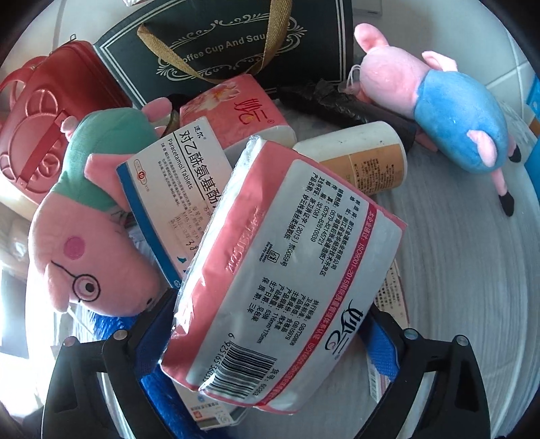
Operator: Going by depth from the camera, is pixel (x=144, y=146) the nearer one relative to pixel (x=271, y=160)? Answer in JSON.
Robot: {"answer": false}
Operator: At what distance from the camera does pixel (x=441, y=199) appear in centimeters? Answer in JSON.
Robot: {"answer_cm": 13.7}
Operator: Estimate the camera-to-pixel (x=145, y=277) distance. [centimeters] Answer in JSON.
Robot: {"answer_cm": 14.1}
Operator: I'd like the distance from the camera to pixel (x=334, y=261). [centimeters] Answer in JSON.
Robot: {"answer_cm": 7.5}
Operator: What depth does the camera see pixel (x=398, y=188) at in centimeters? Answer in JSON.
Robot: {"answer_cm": 15.0}
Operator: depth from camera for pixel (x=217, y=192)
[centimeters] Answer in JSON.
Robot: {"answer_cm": 11.7}
